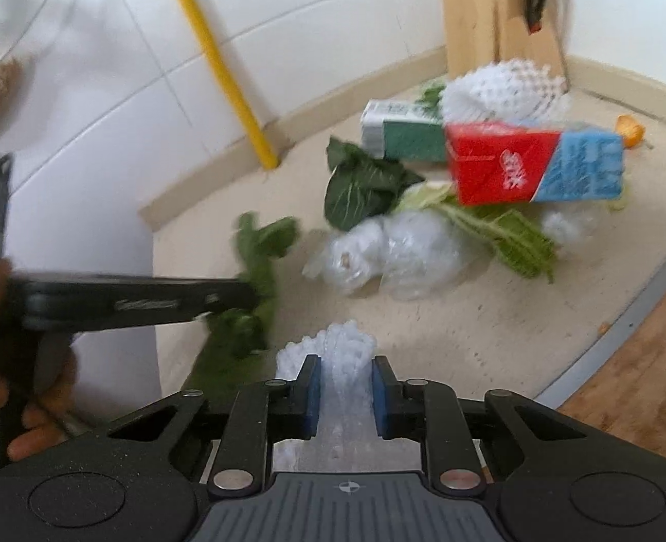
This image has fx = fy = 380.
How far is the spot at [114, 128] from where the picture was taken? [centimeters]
It's roughly 39.7cm from the lens.
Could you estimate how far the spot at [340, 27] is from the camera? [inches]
It's roughly 17.2in from the lens.
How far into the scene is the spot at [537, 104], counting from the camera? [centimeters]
It's roughly 22.7cm from the lens.
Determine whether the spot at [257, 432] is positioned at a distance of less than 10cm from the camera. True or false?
True.
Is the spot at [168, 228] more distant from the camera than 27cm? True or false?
True.
